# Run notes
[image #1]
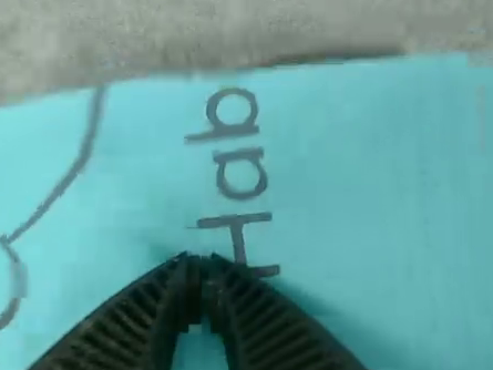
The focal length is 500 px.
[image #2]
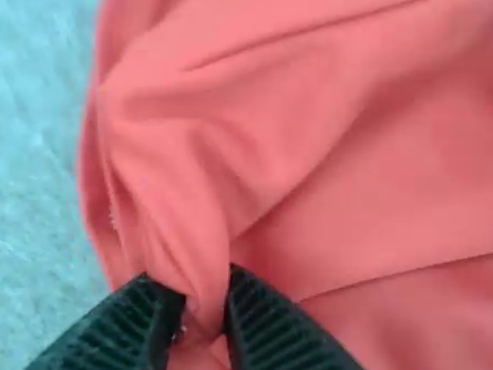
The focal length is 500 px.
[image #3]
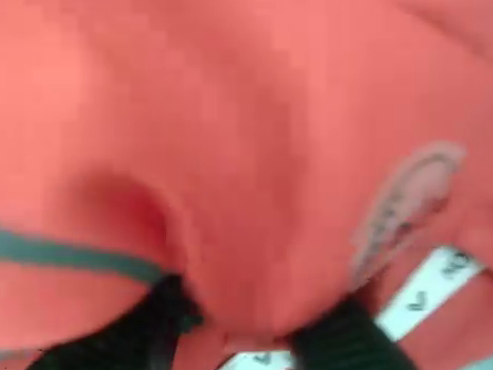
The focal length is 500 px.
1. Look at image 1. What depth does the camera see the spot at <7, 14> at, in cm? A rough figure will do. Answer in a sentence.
Its depth is about 19 centimeters.
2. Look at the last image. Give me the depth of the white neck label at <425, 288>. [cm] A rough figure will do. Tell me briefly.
Depth: 12 centimeters.
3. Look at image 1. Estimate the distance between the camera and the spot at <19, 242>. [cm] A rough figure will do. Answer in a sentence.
It's roughly 15 centimeters from the lens.
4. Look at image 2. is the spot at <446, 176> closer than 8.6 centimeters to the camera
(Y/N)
N.
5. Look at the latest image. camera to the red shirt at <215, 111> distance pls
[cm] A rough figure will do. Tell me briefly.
About 10 centimeters.
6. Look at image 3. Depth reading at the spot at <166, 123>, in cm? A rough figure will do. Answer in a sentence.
The camera is 10 centimeters from the spot at <166, 123>.
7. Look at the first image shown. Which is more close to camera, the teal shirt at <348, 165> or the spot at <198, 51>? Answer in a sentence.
The teal shirt at <348, 165> sits closer.
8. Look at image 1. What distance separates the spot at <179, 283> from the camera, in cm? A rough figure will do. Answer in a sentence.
It's roughly 12 centimeters from the lens.
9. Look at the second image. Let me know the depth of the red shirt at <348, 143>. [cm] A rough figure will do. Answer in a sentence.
The camera is 16 centimeters from the red shirt at <348, 143>.
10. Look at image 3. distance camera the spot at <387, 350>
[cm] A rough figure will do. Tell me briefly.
9 centimeters.
